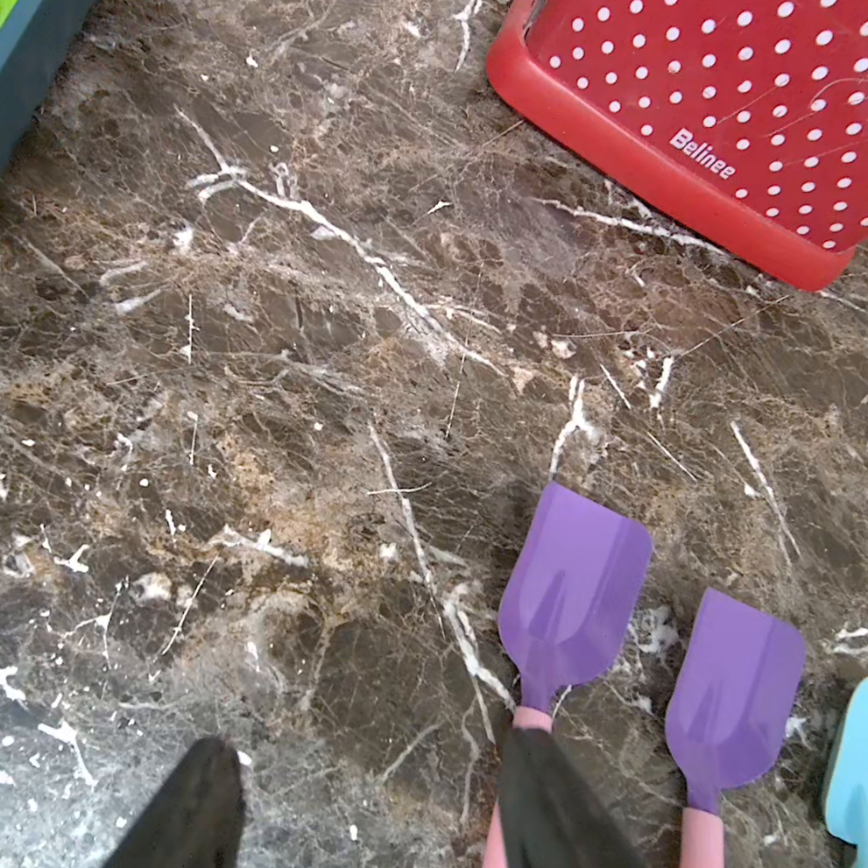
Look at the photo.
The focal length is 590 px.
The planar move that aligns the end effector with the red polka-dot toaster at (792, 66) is 21.5 centimeters right and 10.8 centimeters up.
